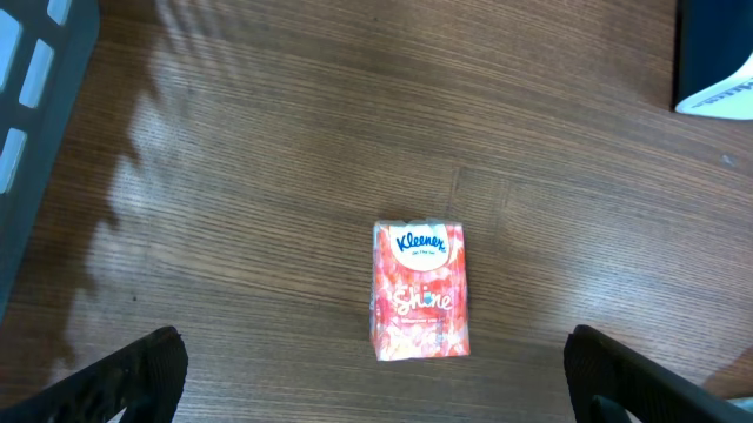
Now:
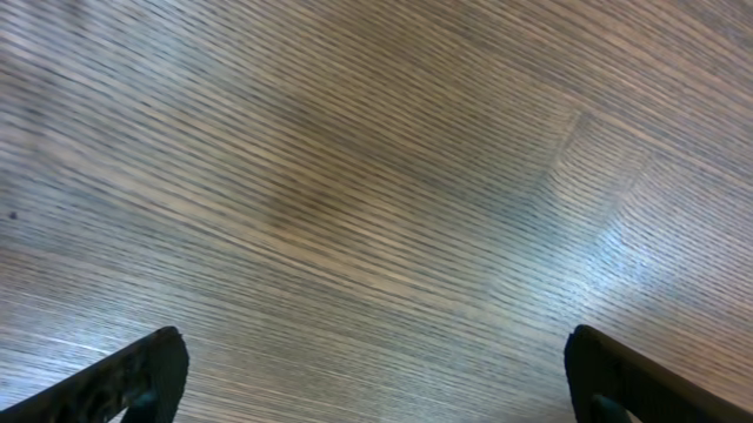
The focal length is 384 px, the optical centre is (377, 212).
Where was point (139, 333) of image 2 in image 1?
[215, 362]
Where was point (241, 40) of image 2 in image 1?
[255, 171]
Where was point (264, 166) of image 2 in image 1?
[278, 238]
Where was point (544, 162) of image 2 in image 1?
[445, 201]
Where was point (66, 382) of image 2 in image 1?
on the gripper
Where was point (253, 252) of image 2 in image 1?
[280, 292]
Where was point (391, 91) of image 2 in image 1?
[344, 180]
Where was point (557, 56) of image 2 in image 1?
[435, 140]
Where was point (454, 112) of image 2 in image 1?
[383, 183]
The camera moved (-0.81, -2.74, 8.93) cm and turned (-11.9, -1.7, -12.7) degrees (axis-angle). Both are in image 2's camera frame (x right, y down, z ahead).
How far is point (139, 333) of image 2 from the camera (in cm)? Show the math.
In image 1: (215, 362)
Lens distortion: small
Corrected for the turn = (215, 362) rotated by (11.9, 1.7, 12.7) degrees = (217, 240)
Disparity in y = 240 - 333 = -93 px
Pixels from centre = 240 - 212 = 28 px
Depth = (focal length * move down - pixels from centre * move ahead) / disparity = (384 * (-2.74) - 28 * 8.93) / (-93) = (-1052.16 - 250.04) / (-93) = -1302.2 / (-93) = 14.0 cm
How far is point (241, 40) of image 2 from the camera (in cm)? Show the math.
In image 1: (255, 171)
Lens distortion: small
Corrected for the turn = (255, 171) rotated by (11.9, 1.7, 12.7) degrees = (283, 62)
Disparity in x = 283 - 241 = 42 px
Pixels from centre = 283 - 377 = -94 px
Depth = (focal length * move right - pixels from centre * move ahead) / disparity = (384 * (-0.81) - (-94) * 8.93) / 42 = (-311.04 - (-839.42)) / 42 = 528.38 / 42 = 12.6 cm
